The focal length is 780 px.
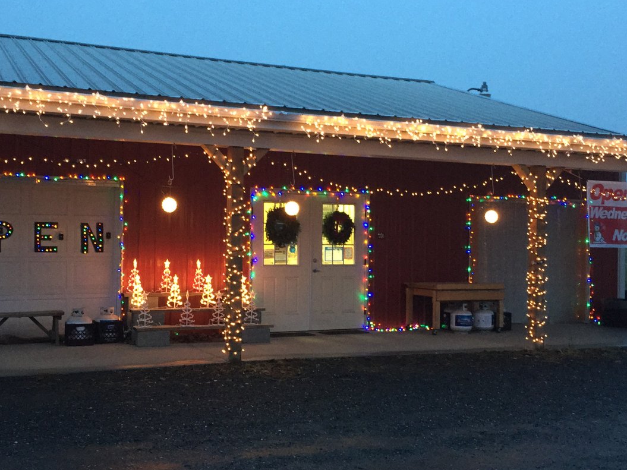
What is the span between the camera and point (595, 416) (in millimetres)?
7060

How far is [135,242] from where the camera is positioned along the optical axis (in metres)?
11.0

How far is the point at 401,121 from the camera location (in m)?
9.40

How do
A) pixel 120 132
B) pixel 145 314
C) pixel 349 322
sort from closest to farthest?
1. pixel 120 132
2. pixel 145 314
3. pixel 349 322

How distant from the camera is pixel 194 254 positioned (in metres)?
11.4

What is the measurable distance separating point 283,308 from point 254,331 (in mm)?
1120

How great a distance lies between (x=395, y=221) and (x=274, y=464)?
782 centimetres

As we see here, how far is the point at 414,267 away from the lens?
12999 millimetres

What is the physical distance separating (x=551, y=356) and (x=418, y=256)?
10.6 ft

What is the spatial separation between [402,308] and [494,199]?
8.53 feet

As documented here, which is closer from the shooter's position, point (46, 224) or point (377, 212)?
point (46, 224)

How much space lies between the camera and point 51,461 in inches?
209

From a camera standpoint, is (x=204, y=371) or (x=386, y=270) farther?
(x=386, y=270)

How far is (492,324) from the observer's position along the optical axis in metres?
12.9

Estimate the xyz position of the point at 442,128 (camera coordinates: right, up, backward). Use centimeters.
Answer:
(159, 132, -973)

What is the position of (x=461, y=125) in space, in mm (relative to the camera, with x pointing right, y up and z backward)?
(1833, 1357, -9753)

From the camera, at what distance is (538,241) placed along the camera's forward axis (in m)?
10.9

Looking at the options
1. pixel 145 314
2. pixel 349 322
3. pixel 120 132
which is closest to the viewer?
pixel 120 132

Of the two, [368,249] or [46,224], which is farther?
[368,249]

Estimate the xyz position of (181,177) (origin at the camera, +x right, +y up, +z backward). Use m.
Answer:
(-1.93, 0.83, -11.33)

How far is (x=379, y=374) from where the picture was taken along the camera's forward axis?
29.0 feet

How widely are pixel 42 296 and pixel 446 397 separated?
590 cm

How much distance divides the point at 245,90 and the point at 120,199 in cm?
246
